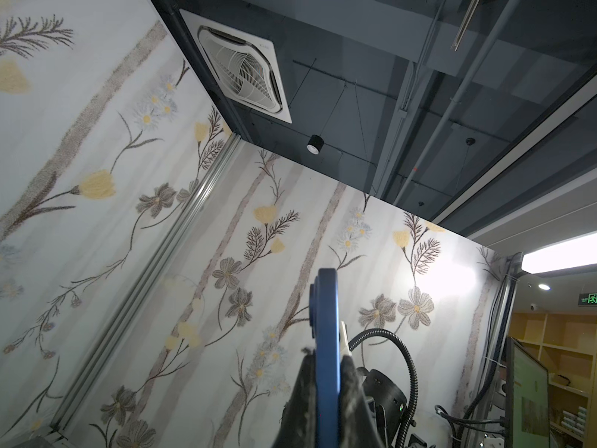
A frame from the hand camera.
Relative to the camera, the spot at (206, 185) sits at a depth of 940mm.
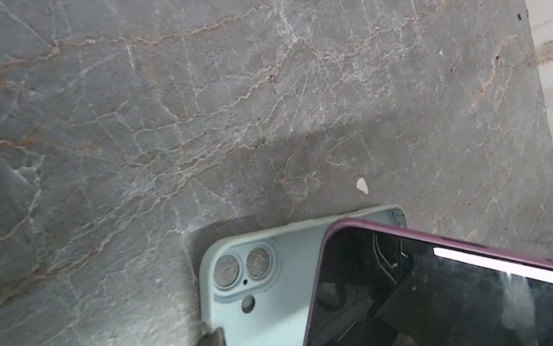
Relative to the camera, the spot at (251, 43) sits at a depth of 187mm.
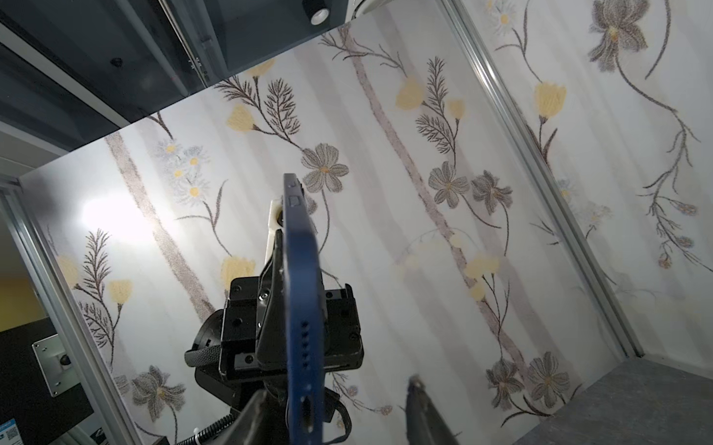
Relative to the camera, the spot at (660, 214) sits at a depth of 640mm.
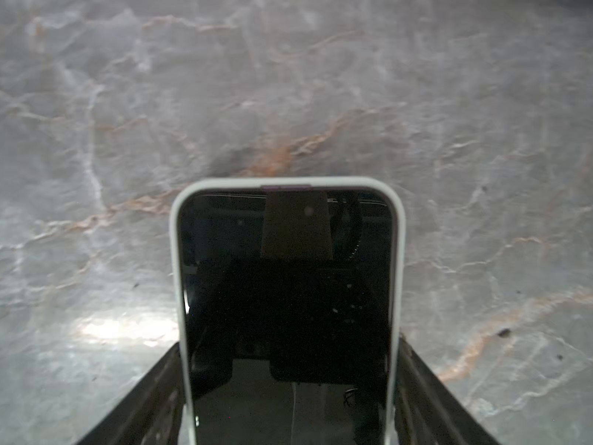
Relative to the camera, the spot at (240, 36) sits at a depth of 82mm.
